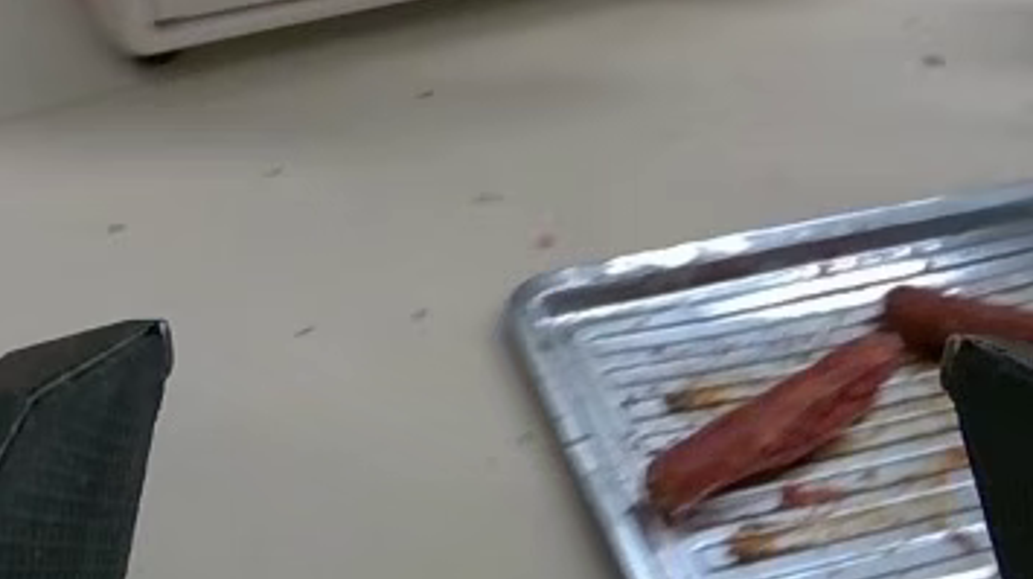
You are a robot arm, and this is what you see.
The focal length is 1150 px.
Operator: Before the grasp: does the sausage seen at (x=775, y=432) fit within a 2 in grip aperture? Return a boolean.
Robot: True
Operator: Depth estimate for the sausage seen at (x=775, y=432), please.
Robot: 12.2 in
